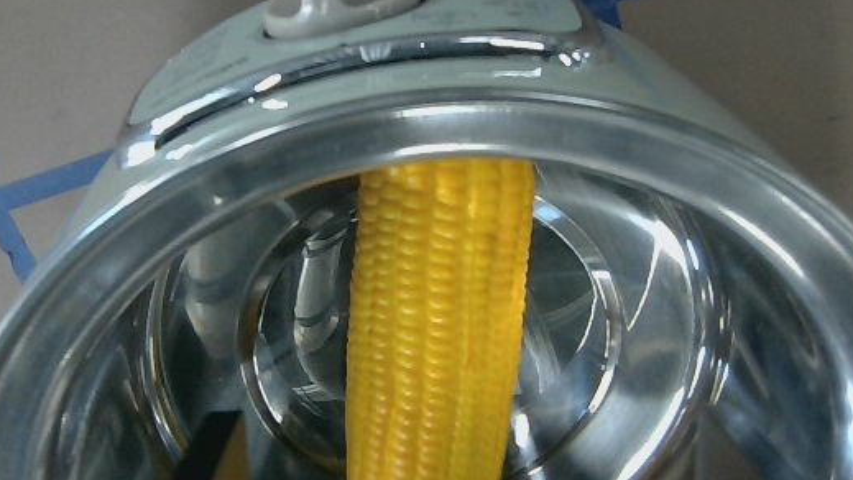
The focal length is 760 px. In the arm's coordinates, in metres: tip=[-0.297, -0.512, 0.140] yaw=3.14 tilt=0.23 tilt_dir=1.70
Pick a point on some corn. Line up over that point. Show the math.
Corn: pixel (444, 224)
Going straight down, the gripper lands at: (446, 307)
Offset right in the picture ≈ -0.001 m
Offset up in the picture ≈ 0.024 m
Picture right, in the arm's axes = (cos(yaw), sin(yaw)) = (cos(3.14), sin(3.14)) = (-1.000, 0.002)
Picture up, in the arm's axes = (-sin(yaw), cos(yaw)) = (-0.002, -1.000)
Move = offset right × picture right + offset up × picture up = -0.001 × (-1.000, 0.002) + 0.024 × (-0.002, -1.000) = (0.001, -0.024) m
New position = tip + move = (-0.297, -0.512) + (0.001, -0.024) = (-0.296, -0.536) m
Distance to move = √(0.001² + (-0.024)²) = 0.024 m
Lined up already (within 0.02 m)? 0.024 ≥ 0.02, so no
